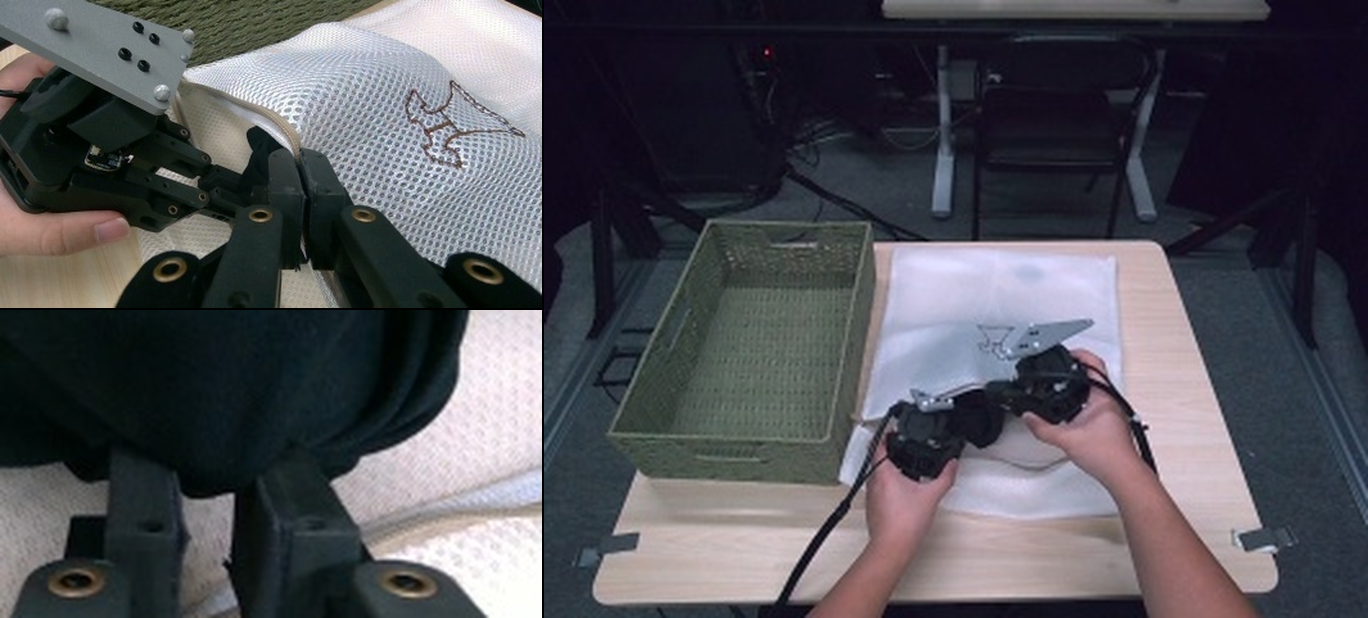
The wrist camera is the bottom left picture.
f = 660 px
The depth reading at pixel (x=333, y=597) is 7.8 cm.
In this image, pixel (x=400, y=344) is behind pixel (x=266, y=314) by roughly 2.2 cm.
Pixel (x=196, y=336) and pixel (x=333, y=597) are 3.5 cm apart.
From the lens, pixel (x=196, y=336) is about 7.9 cm away.
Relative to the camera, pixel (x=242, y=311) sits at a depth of 8.0 cm.
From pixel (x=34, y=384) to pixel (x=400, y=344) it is 5.5 cm.
